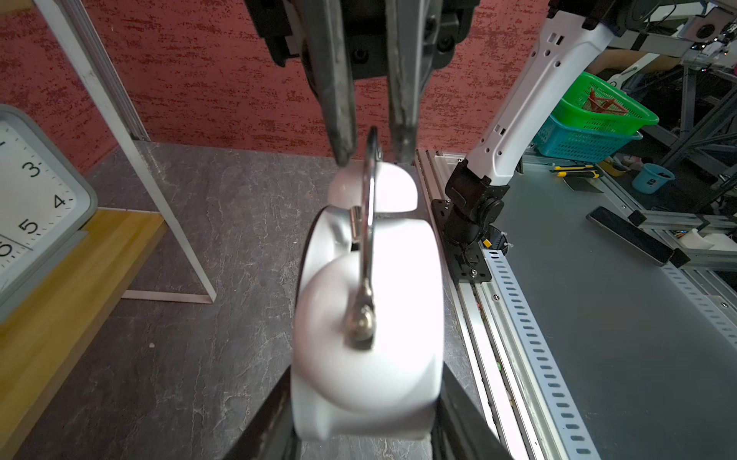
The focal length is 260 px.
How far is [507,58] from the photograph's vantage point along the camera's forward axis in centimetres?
59.5

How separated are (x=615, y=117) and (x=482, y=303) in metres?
0.65

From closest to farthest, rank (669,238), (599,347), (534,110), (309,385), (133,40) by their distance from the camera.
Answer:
(309,385), (534,110), (599,347), (133,40), (669,238)

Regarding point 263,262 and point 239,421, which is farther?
point 263,262

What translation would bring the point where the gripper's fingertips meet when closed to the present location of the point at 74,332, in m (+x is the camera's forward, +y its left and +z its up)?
(0.092, 0.212, -0.020)

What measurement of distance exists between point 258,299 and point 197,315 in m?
0.08

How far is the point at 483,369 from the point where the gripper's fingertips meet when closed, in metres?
0.34

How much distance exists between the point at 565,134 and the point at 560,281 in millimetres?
453

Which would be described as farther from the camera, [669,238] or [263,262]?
[669,238]

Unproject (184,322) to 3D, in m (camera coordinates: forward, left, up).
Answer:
(0.358, 0.251, -0.123)

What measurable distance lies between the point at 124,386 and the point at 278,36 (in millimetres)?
396

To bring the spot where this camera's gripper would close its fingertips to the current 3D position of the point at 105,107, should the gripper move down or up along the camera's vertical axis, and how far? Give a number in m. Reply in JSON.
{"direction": "up", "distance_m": 0.134}

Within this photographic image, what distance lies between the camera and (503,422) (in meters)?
0.32

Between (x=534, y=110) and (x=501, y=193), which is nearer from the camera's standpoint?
(x=534, y=110)

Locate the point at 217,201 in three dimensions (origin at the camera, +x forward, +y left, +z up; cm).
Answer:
(51.8, 29.7, 5.0)

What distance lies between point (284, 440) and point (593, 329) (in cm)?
53.4

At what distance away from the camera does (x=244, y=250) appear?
0.45 meters

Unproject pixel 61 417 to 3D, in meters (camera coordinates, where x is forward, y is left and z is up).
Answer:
(0.278, 0.328, -0.192)

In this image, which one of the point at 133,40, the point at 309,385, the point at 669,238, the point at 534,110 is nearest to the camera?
the point at 309,385

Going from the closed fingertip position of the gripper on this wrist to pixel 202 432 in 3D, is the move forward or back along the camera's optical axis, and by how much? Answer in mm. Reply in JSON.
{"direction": "forward", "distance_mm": 188}

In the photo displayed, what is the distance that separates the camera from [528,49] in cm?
58.4

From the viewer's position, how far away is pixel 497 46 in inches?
22.74

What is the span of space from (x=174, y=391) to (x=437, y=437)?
35.4 cm

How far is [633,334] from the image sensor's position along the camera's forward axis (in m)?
0.42

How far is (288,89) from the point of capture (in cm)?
62.3

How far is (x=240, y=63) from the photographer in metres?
0.58

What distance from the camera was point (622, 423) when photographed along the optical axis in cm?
33.3
